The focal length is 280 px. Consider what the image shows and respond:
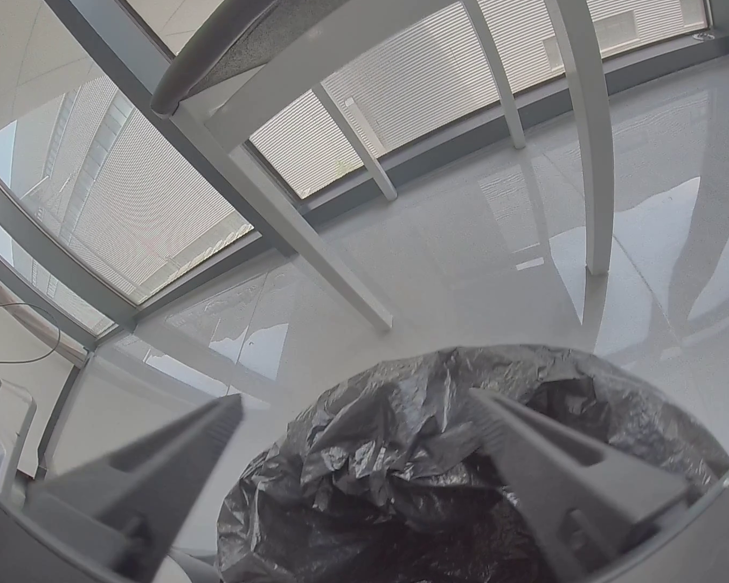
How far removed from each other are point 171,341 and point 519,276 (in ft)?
3.703

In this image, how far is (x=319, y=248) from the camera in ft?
1.113

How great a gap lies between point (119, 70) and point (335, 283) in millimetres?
668

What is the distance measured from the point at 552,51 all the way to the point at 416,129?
1.302 ft

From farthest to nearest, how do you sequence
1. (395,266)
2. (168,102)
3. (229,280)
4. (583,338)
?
1. (229,280)
2. (395,266)
3. (583,338)
4. (168,102)

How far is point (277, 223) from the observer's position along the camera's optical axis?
30.2 cm

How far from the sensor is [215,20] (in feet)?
0.410

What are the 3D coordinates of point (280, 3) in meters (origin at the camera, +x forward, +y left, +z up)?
(0.130, 0.058, 0.202)

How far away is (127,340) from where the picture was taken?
1.335 meters

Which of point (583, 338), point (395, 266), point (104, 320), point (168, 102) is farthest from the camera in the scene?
point (104, 320)

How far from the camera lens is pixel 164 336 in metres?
1.008

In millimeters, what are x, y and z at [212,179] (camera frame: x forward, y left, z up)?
(584, 369, 265)

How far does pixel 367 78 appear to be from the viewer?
528mm

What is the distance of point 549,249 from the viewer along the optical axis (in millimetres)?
366

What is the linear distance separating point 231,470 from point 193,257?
85.0 cm

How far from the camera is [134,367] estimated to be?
1.044 metres

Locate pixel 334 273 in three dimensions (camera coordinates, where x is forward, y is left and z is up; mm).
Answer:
(357, 38, 23)

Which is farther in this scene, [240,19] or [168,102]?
[168,102]

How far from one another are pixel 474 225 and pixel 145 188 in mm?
1023

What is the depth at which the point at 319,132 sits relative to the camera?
0.654 m

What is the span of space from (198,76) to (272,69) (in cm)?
6.3

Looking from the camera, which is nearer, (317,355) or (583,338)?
(583,338)

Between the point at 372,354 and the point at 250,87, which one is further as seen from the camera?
the point at 372,354
